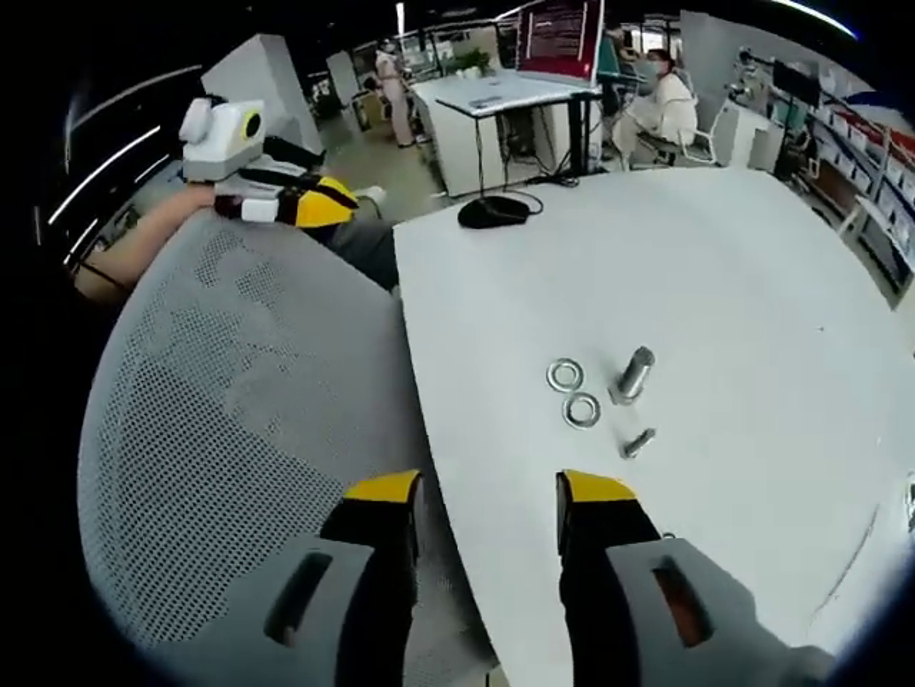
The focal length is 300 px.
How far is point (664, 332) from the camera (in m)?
0.298
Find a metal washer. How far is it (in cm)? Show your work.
Location: (564, 364)
Endpoints: (546, 375), (582, 375)
Span in the image = 582 - 546 = 36 px
True span ≈ 3.7 cm
Distance = focal length * true span / span in the image = 300 * 3.7 / 36 = 30.8 cm
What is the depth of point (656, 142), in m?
1.507
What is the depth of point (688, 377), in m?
0.263
